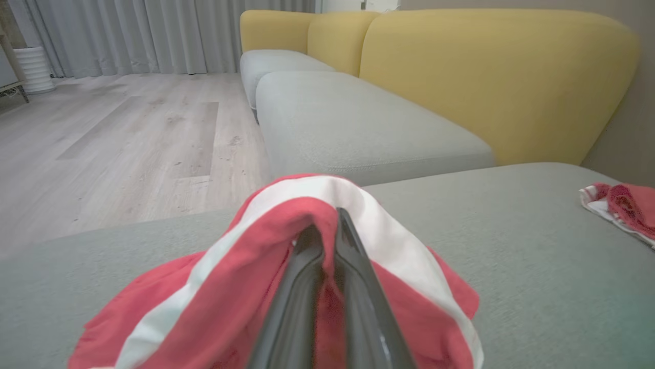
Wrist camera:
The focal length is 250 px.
point (496,125) vs point (297,236) farther	Point (496,125).
nearer item, point (466,31) vs point (83,148)	Point (466,31).
point (463,21) z-depth	81.5 cm.
point (496,202) distance from lens	36.7 cm.
